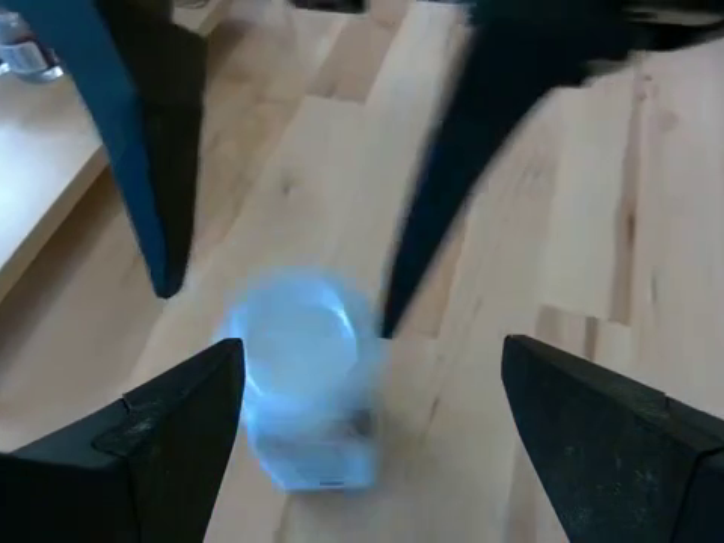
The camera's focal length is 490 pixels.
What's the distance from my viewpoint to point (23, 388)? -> About 9.2 inches
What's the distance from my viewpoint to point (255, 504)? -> About 8.0 inches
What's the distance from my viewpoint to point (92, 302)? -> About 10.3 inches
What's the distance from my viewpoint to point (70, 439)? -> About 2.3 inches
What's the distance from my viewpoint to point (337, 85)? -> About 14.0 inches
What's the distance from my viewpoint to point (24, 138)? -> About 10.7 inches
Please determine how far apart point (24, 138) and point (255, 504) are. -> About 9.6 inches
